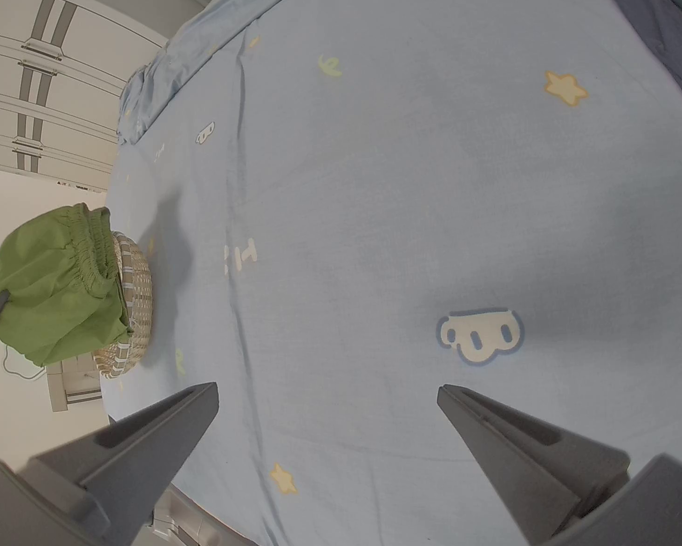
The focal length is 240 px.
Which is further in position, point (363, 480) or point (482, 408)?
point (363, 480)

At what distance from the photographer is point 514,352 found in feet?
0.420

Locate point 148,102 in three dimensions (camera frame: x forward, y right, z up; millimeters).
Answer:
(497, -572, 519)

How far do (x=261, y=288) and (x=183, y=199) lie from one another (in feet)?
0.784

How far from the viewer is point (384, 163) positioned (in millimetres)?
179

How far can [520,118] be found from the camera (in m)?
0.132

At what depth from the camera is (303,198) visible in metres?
0.212

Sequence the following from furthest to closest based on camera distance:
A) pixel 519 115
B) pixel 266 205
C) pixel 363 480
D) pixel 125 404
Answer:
pixel 125 404, pixel 266 205, pixel 363 480, pixel 519 115

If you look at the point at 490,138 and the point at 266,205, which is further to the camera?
the point at 266,205

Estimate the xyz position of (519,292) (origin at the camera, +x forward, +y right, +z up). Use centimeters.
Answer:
(13.0, 11.1, -1.2)

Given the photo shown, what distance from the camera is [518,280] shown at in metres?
0.131

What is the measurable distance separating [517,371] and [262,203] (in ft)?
0.849

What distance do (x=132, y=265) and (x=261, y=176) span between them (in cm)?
26.1

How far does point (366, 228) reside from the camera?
0.597 feet

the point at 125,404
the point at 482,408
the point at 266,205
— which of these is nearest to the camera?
the point at 482,408

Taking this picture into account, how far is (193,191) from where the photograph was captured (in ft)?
1.031

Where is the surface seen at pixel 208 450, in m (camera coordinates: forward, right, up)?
(0.252, -0.176, -0.242)

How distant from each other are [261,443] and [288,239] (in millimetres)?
211

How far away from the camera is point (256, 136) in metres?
0.255

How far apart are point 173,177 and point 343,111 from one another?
0.347 meters

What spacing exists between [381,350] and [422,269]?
0.210 ft

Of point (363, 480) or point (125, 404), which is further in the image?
point (125, 404)

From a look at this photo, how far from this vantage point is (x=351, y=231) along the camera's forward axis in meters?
0.188
